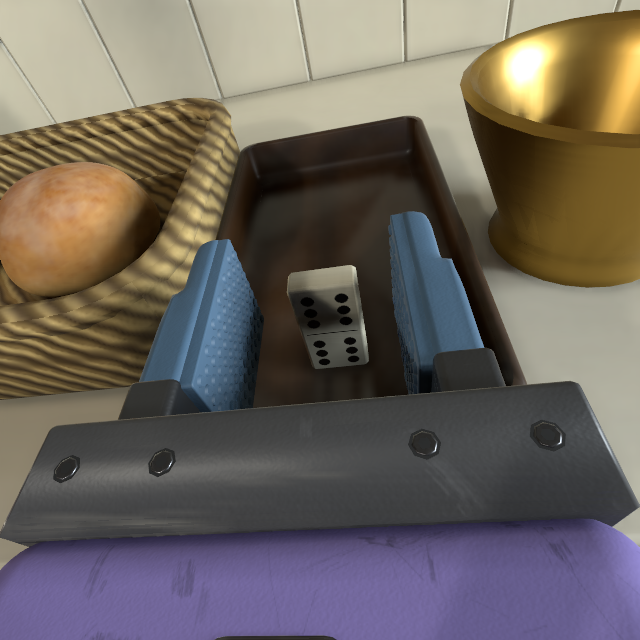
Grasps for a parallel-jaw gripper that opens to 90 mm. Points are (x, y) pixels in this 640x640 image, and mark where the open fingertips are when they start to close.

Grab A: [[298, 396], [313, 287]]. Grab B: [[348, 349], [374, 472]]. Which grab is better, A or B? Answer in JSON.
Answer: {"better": "A", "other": "finger_hits_object"}

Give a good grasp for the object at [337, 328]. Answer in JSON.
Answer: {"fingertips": [[258, 350], [407, 322]]}

